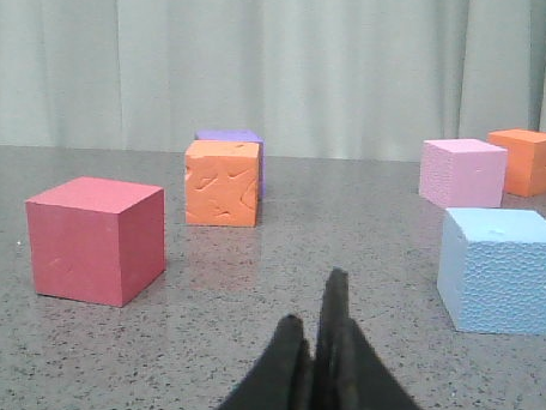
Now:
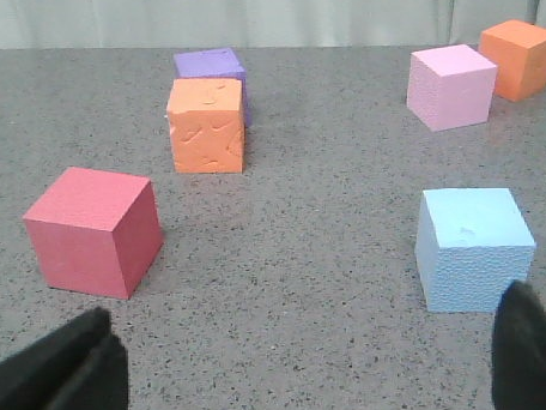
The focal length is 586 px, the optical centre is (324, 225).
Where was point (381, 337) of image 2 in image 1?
[405, 348]
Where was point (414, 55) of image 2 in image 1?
[426, 143]
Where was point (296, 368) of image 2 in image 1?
hidden
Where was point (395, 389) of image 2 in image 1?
[425, 390]
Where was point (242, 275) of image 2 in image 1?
[249, 295]
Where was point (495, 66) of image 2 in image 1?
[505, 151]
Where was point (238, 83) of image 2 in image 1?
[257, 145]
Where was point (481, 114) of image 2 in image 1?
[494, 199]
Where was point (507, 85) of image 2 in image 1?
[516, 180]
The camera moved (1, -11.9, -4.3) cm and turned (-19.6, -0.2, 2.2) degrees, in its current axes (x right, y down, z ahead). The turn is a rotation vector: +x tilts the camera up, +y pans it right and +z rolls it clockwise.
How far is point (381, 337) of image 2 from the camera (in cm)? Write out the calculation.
Same point in image 1: (405, 348)
Lens distortion: small
Corrected for the turn = (405, 348) rotated by (19.6, 0.2, -2.2) degrees = (407, 142)
Parallax in y = 142 - 337 = -195 px
Pixels from centre = 142 - 225 = -83 px
Depth = (focal length * move down - pixels from centre * move ahead) / parallax = (586 * (-11.9) - (-83) * (-4.3)) / (-195) = (-6973.4 - 356.9) / (-195) = -7330.3 / (-195) = 37.6 cm
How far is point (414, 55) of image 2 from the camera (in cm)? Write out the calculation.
Same point in image 1: (426, 143)
Lens distortion: small
Corrected for the turn = (426, 143) rotated by (19.6, 0.2, -2.2) degrees = (433, -86)
Parallax in y = -86 - 55 = -141 px
Pixels from centre = -86 - 225 = -311 px
Depth = (focal length * move down - pixels from centre * move ahead) / parallax = (586 * (-11.9) - (-311) * (-4.3)) / (-141) = (-6973.4 - 1337.3) / (-141) = -8310.7 / (-141) = 58.9 cm
